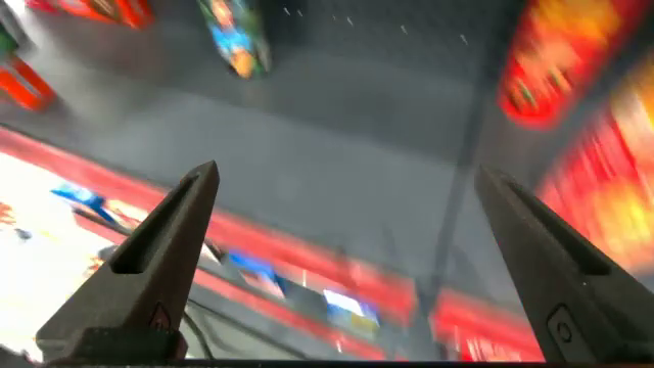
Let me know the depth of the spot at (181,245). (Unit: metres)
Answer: 0.090m
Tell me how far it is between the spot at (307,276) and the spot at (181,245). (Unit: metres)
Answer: 0.244m
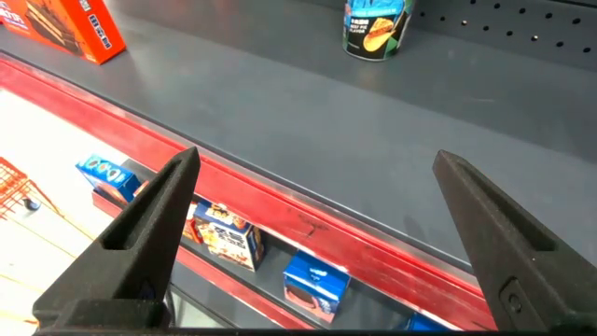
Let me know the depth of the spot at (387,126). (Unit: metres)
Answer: 0.281m
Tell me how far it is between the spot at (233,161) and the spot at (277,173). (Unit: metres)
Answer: 0.036m
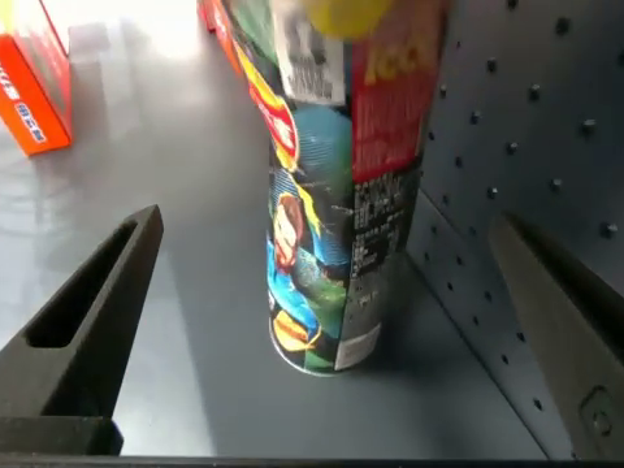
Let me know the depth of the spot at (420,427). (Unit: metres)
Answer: 0.211m
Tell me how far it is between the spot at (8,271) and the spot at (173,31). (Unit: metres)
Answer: 0.341m
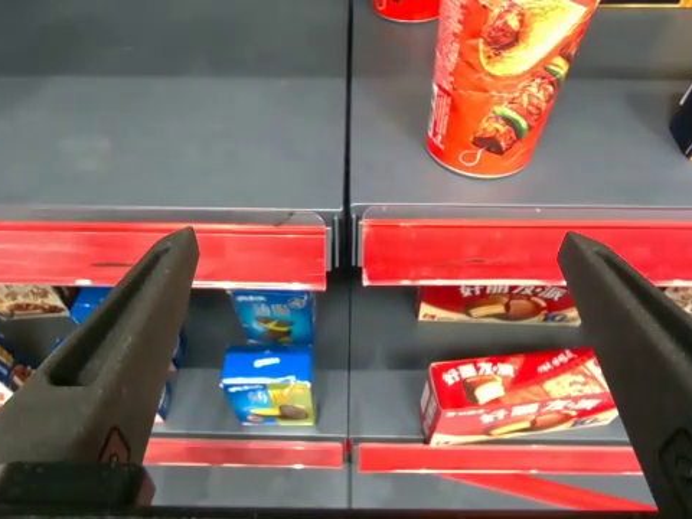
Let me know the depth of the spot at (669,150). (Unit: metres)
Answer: 0.278m
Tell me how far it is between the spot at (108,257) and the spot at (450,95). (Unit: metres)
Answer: 0.197m
